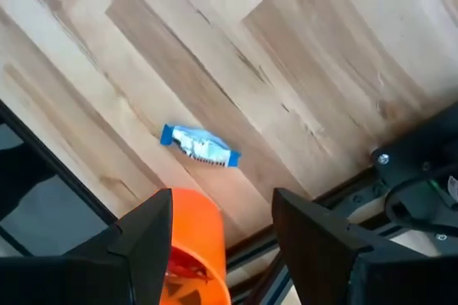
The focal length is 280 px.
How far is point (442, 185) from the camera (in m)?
0.250
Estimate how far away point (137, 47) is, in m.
0.292
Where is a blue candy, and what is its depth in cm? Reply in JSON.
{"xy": [200, 146], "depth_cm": 30.1}
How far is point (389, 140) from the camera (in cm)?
27.7
